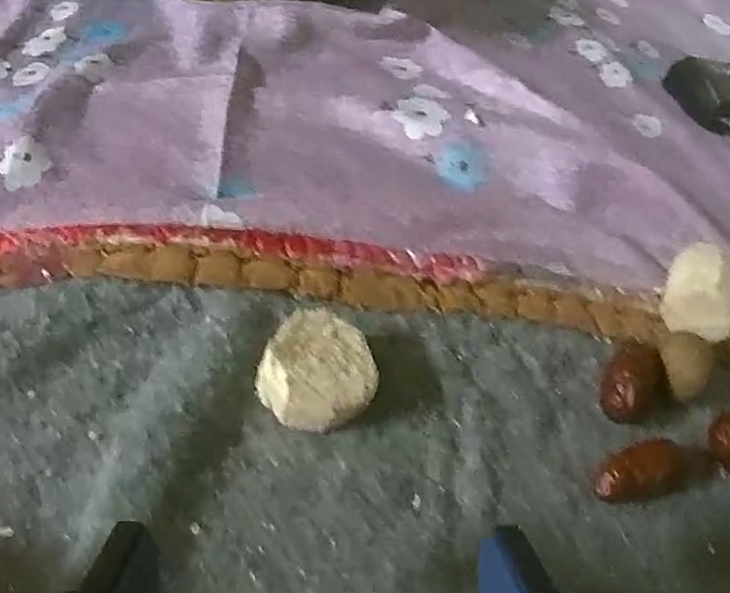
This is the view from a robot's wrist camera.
Operator: What's the depth of the surface at <226, 364> in this frame, in cm?
Robot: Close to 18.2 centimetres.
Operator: Which has more distance from the camera: the surface at <284, 173> or the surface at <632, 401>?
Robot: The surface at <284, 173> is further.
Operator: Distance of the surface at <215, 71> from the lens, in cm?
Robot: The surface at <215, 71> sits about 27.9 centimetres away.
Operator: Nearer to camera: the surface at <320, 2>, or the surface at <216, 467>?
Robot: Should be the surface at <216, 467>.
Operator: Give the depth of the surface at <683, 572> relative to the camera. Use cm.
Robot: Estimated at 16.7 centimetres.
Operator: The surface at <226, 364> from the surface at <215, 71>, distance, in cm?
Robot: I'd say 15.7 centimetres.
Operator: What is the true 3D distance from the surface at <320, 2> to the surface at <284, 173>, in cm?
Robot: Roughly 14.2 centimetres.
